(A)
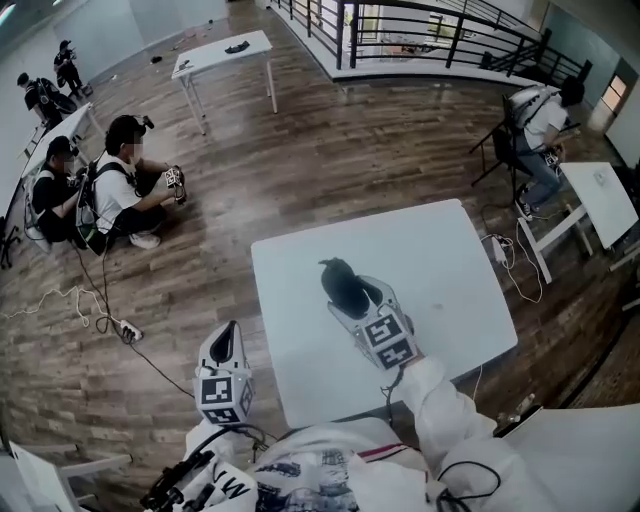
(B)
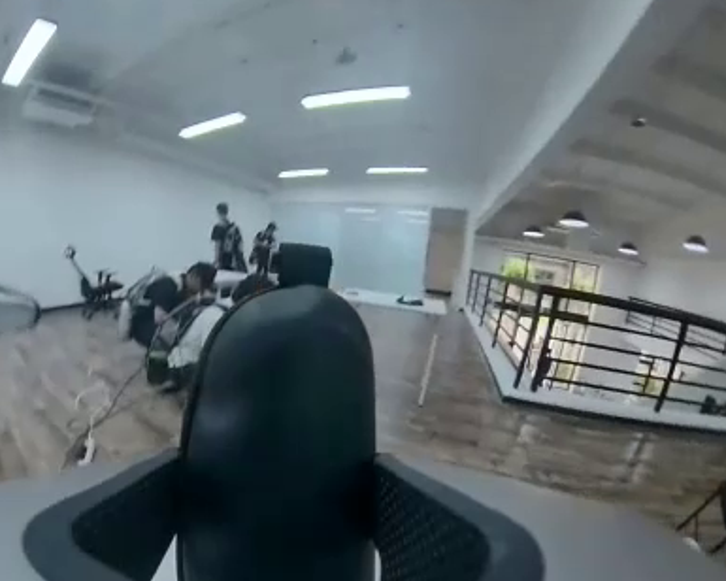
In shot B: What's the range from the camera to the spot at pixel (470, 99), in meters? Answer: 3.12
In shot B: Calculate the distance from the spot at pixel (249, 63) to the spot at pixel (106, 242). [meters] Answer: 2.93
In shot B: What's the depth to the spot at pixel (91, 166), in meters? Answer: 2.51
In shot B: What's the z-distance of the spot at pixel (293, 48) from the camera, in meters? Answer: 2.28
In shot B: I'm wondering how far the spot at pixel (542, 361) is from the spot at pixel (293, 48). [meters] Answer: 3.44
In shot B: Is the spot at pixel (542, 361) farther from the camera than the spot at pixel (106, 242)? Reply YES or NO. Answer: NO
